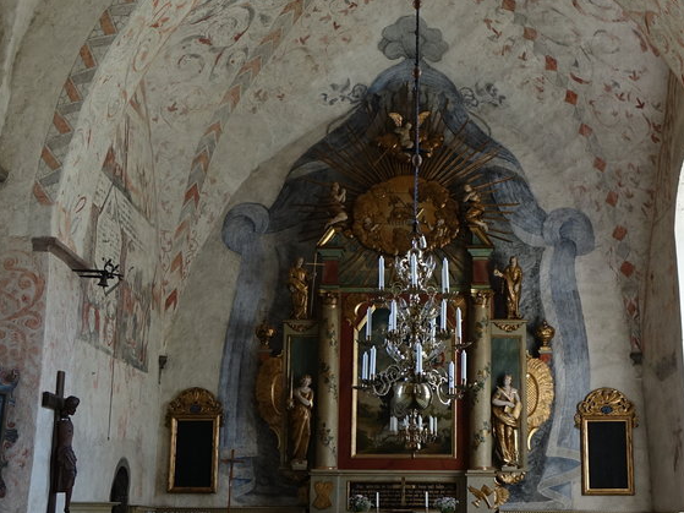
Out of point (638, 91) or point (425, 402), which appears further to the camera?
point (638, 91)

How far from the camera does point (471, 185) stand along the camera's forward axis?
15389 millimetres

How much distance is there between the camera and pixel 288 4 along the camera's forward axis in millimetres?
13306

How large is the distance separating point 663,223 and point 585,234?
1.43 m

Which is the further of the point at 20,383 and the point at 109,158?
the point at 109,158

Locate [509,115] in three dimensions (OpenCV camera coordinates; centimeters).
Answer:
(227, -190, 1521)

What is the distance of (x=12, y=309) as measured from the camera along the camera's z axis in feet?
30.4

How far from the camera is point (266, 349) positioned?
15183 mm

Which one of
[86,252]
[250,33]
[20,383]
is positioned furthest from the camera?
[250,33]

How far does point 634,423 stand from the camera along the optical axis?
14.5 meters

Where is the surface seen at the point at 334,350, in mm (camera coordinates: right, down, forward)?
(-90, 1244, 14920)

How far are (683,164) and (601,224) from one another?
224 centimetres

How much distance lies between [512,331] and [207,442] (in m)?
4.26

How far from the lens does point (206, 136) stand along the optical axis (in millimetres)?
14060

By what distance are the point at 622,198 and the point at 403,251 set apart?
297 centimetres

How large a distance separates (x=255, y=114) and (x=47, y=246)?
6.03 metres

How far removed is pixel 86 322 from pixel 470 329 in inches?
220

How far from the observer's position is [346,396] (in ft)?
48.7

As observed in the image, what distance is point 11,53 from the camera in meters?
9.63

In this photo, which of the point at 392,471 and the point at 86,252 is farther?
the point at 392,471

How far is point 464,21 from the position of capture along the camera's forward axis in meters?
14.2

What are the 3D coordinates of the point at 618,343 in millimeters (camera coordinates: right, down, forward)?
(3691, 1159, 14868)

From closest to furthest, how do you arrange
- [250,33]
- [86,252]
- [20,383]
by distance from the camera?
[20,383] → [86,252] → [250,33]
